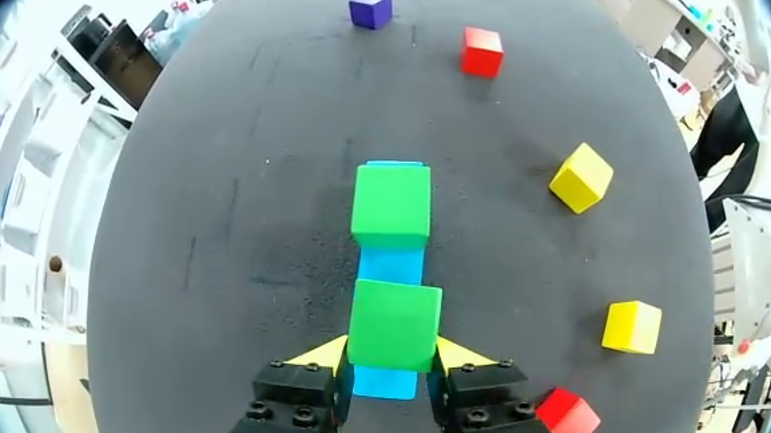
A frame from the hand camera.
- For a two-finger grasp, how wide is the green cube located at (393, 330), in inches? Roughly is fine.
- The green cube located at (393, 330) is approximately 1 inch in width.
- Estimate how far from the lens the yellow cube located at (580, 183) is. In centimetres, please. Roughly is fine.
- The distance from the camera to the yellow cube located at (580, 183) is 14 centimetres.
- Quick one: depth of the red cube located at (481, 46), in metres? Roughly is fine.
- The camera is separated from the red cube located at (481, 46) by 0.17 metres.
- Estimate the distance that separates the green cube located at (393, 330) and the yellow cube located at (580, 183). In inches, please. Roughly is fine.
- The distance separating the green cube located at (393, 330) and the yellow cube located at (580, 183) is roughly 6 inches.
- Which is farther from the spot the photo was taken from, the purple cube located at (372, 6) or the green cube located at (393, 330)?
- Of the pair the purple cube located at (372, 6) and the green cube located at (393, 330), the one farther out is the purple cube.
